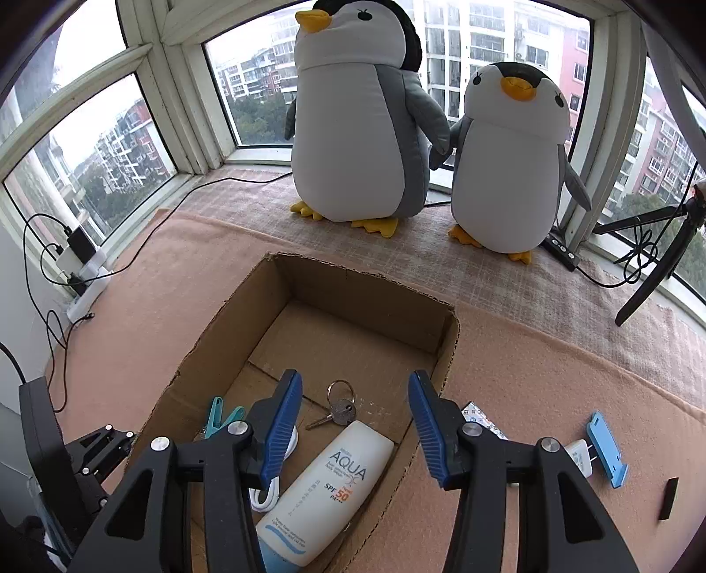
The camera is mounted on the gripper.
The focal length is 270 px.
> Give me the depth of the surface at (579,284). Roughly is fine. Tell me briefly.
In this image, the depth of the surface at (579,284) is roughly 10 in.
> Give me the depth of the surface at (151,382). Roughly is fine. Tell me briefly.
In this image, the depth of the surface at (151,382) is roughly 9 in.
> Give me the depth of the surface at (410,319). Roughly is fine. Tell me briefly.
In this image, the depth of the surface at (410,319) is roughly 8 in.
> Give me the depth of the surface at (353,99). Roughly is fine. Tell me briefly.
In this image, the depth of the surface at (353,99) is roughly 8 in.
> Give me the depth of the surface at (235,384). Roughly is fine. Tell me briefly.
In this image, the depth of the surface at (235,384) is roughly 9 in.
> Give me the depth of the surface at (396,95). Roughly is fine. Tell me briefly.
In this image, the depth of the surface at (396,95) is roughly 8 in.
